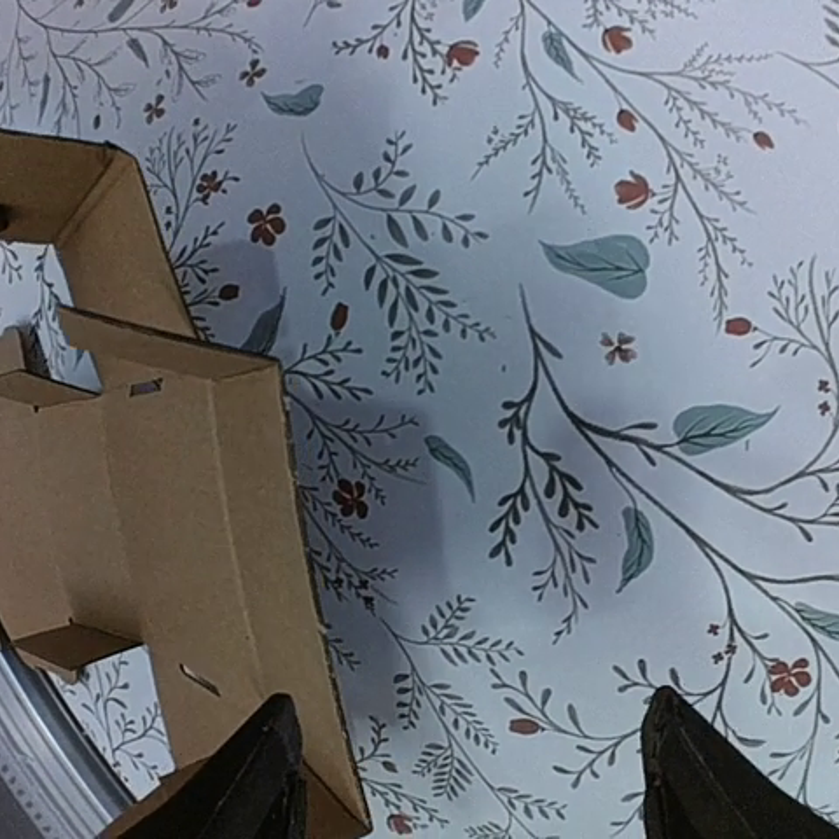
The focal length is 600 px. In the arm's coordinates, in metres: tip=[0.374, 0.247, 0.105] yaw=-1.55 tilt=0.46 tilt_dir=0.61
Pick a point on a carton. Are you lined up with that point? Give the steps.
Carton: pixel (121, 516)
Spot straight below the gripper: (549, 562)
Offset right in the picture ≈ -0.167 m
Offset up in the picture ≈ 0.008 m
Picture right, in the arm's axes = (cos(yaw), sin(yaw)) = (cos(-1.55), sin(-1.55)) = (0.021, -1.000)
Picture up, in the arm's axes = (-sin(yaw), cos(yaw)) = (1.000, 0.021)
Move = offset right · picture right + offset up · picture up = -0.167 · (0.021, -1.000) + 0.008 · (1.000, 0.021) = (0.004, 0.167) m
Goal = tip + move = (0.374, 0.247) + (0.004, 0.167) = (0.378, 0.414) m
Length of the move = √(0.004² + 0.167²) = 0.167 m
Lined up (within 0.02 m)? 0.167 ≥ 0.02, so no
